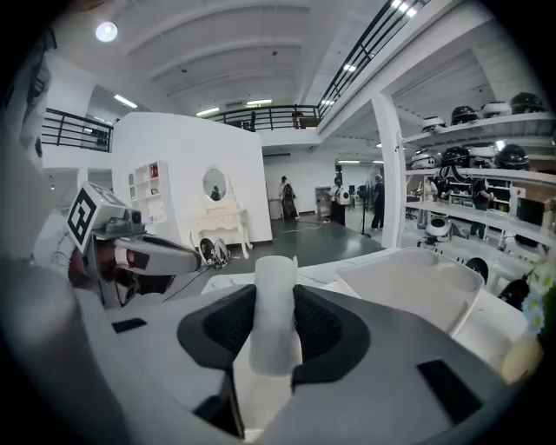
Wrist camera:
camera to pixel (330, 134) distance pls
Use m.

It's 2.89 meters away.

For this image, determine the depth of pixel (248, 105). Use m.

Roughly 5.47 meters.

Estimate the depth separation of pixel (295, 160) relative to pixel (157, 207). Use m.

Just about 2.69 meters.

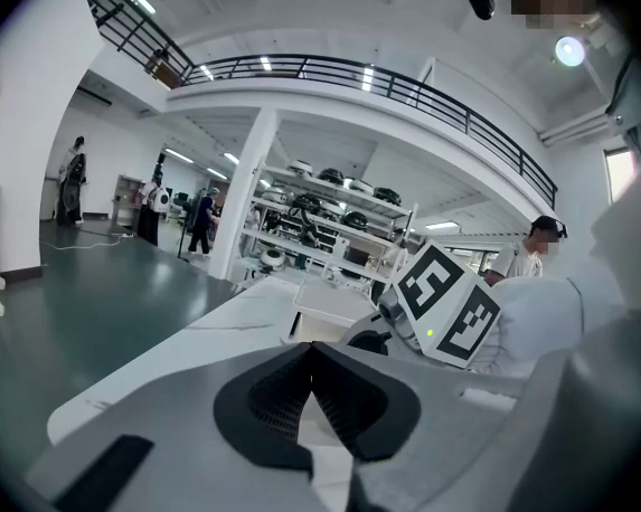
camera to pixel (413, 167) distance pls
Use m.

It's 2.41 meters away.

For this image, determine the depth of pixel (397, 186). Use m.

Roughly 3.24 meters.

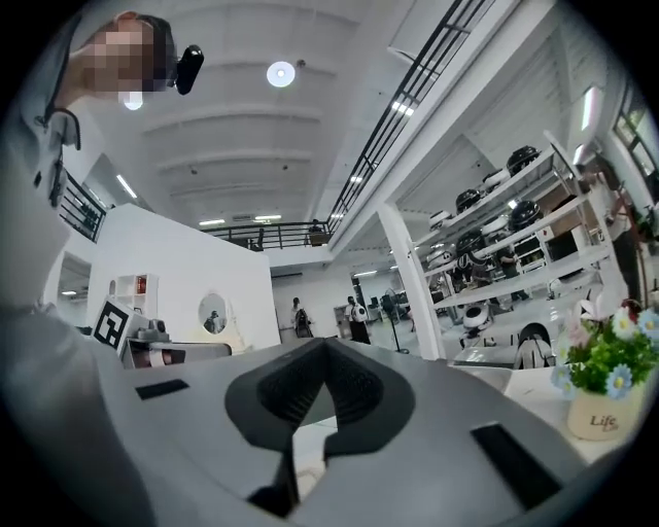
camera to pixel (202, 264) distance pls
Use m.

It's 2.06 meters away.

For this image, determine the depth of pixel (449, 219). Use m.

Roughly 1.47 meters.

